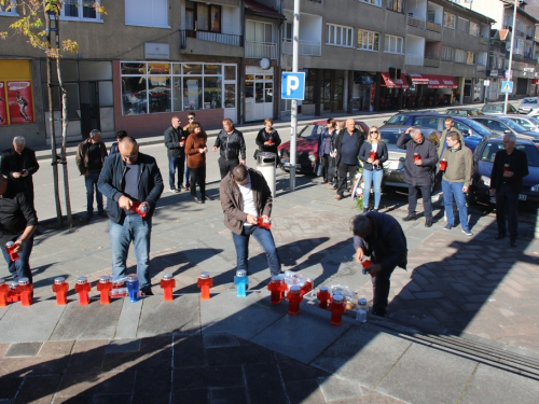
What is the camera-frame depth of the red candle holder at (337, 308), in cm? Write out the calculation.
Edges: (339, 292), (335, 325)
Physical size across the view: about 31.1 cm
Apparent size = sqrt((339 - 335)^2 + (325 - 292)^2) = 33 px
Focal length: about 520 px
Distance from the camera = focal length * physical size / apparent size = 520 * 31.1 / 33 = 490.1 cm
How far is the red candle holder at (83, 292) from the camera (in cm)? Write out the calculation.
Edges: (82, 276), (82, 305)
Physical size across the view: about 28.7 cm
Apparent size = 305 - 276 = 29 px
Distance from the camera = focal length * physical size / apparent size = 520 * 28.7 / 29 = 514.6 cm
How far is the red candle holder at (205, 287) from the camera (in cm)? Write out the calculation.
Edges: (204, 272), (204, 299)
Physical size across the view: about 28.8 cm
Apparent size = 299 - 272 = 27 px
Distance from the camera = focal length * physical size / apparent size = 520 * 28.8 / 27 = 554.7 cm
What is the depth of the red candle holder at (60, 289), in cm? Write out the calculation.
Edges: (60, 276), (60, 304)
Physical size across the view: about 28.4 cm
Apparent size = 304 - 276 = 28 px
Distance from the camera = focal length * physical size / apparent size = 520 * 28.4 / 28 = 527.4 cm
